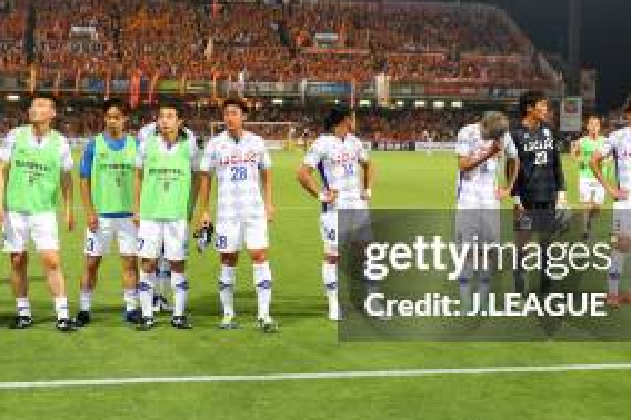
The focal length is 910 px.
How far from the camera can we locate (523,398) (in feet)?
21.7

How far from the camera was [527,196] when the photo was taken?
951cm

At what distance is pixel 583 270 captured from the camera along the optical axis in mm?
10874

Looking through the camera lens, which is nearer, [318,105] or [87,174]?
[87,174]

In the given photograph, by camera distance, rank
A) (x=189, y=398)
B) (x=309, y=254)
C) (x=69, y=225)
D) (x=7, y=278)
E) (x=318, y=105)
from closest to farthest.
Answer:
(x=189, y=398)
(x=69, y=225)
(x=7, y=278)
(x=309, y=254)
(x=318, y=105)

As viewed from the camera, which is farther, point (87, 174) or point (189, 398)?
point (87, 174)

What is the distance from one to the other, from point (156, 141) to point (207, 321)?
1.95 m

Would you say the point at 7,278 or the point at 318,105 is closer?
the point at 7,278

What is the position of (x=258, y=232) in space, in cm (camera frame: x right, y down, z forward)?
(-54, 20, 857)

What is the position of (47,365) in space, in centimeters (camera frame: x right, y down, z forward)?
(-214, 124, 721)

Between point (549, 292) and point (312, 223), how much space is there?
9.18 m

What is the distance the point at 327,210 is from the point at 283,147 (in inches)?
2149

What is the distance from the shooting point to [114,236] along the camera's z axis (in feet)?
29.6

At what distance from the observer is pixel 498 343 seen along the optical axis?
27.3ft

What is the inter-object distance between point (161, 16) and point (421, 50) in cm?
2202

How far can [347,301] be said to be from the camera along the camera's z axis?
1016cm

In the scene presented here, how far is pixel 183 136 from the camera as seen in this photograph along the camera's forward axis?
8604 millimetres

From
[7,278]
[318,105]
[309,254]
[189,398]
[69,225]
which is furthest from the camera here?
[318,105]

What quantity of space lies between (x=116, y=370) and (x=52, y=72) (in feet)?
202

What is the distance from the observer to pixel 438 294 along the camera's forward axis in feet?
33.5

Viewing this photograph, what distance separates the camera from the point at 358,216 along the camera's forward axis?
9655mm

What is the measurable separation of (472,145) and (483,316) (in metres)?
1.74

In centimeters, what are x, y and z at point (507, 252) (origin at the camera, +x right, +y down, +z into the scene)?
(218, 46, 1084)
